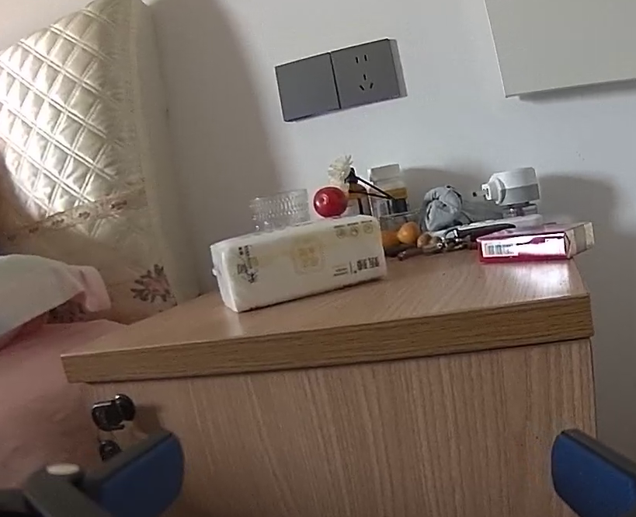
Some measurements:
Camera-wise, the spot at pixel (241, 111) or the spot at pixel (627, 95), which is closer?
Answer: The spot at pixel (627, 95)
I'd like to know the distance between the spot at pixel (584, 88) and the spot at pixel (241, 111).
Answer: Around 50 cm
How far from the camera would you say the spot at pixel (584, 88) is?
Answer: Around 70 cm
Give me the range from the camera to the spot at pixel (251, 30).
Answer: Around 84 cm
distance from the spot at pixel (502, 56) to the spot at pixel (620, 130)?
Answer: Around 19 cm
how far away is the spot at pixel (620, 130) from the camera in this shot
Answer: Around 69 cm
